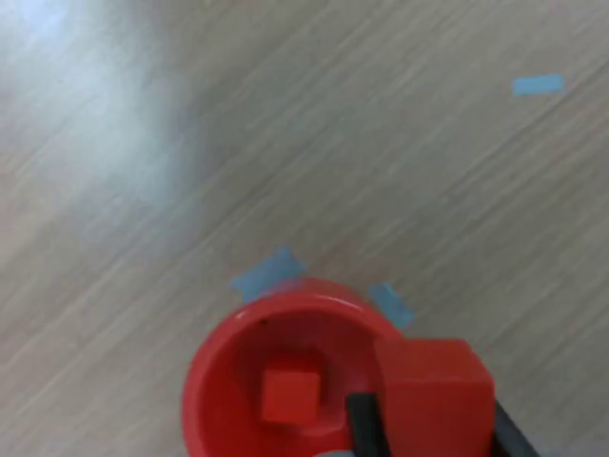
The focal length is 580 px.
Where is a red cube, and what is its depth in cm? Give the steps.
Pixel: (292, 375)
Edges: (289, 423), (293, 354)
Apparent span = √((293 − 289)² + (423 − 354)²) = 69 px
Real span ≈ 3.2 cm
Distance = focal length × real span / apparent span = 580 × 3.2 / 69 = 26.9 cm
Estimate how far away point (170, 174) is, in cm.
28.6
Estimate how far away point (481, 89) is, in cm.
28.0
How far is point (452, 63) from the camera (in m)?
0.279
